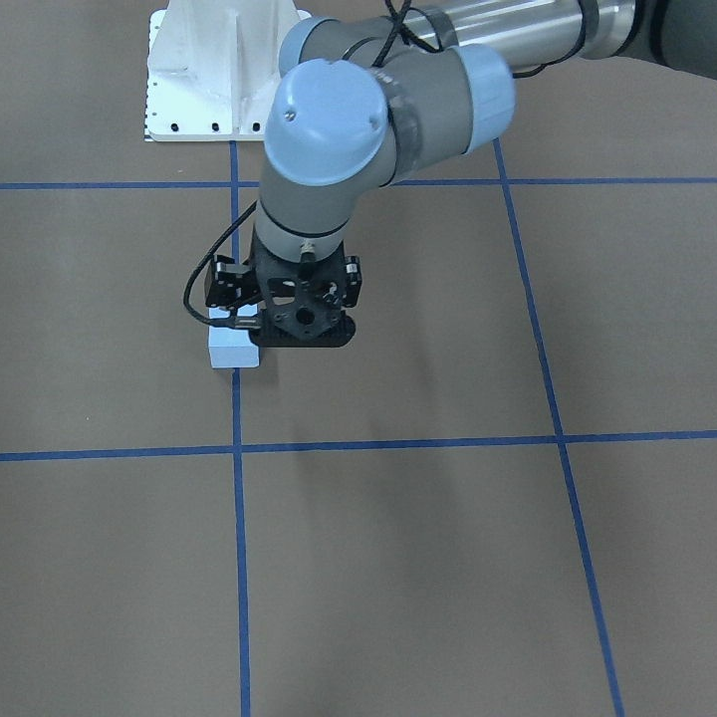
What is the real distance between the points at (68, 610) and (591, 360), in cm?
71.7
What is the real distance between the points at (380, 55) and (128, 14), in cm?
77.2
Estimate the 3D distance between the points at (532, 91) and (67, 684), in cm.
106.8
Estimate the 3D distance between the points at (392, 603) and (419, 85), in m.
0.548
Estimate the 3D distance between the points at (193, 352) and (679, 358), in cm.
64.5
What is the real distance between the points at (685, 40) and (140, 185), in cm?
68.0
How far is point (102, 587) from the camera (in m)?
0.761
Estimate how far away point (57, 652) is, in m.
0.732
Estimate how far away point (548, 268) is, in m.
0.967
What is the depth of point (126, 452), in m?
0.826
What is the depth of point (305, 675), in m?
0.734
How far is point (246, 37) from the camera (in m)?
0.937
